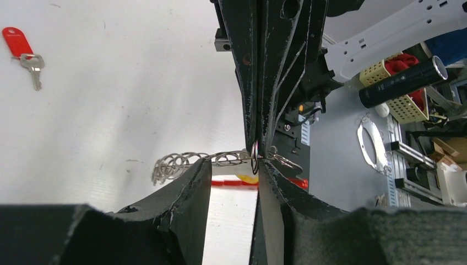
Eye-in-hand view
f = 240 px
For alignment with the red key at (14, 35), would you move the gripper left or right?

left

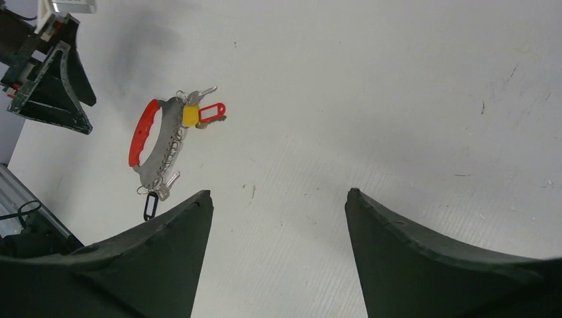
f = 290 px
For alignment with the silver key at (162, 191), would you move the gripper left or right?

left

